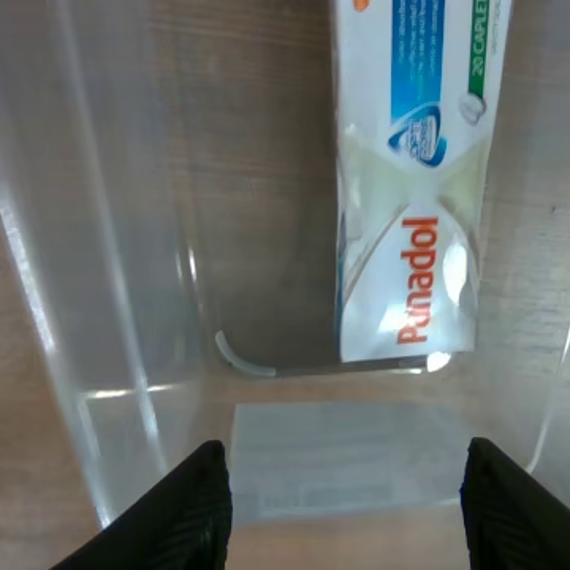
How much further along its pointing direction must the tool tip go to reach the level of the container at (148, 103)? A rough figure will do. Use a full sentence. The remaining forward travel before the fingers are even with the container at (148, 103) is 4 inches.
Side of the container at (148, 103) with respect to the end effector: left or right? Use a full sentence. Horizontally, the container at (148, 103) is offset from the gripper to the left.
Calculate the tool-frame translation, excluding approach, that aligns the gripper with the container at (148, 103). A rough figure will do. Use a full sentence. The in-plane displacement from the gripper axis to the container at (148, 103) amounts to 3 inches left and 2 inches up.
